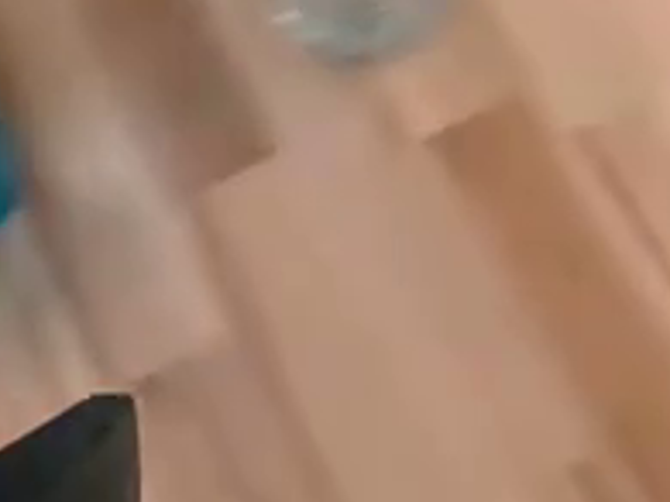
Q1. How far from the camera would you say the surface at <438, 434> is?
A1. 0.344m.

Q2. how far the surface at <438, 434> from the surface at <534, 201>
A2. 0.084m.

Q3. Please compute the straight-line distance between the surface at <338, 338> and the surface at <637, 1>.
A3. 0.161m.

Q4. What's the z-distance of the surface at <534, 201> from the camera?
A4. 0.369m.

Q5. Please report the distance between the lens and the surface at <362, 348>.
A5. 0.356m.

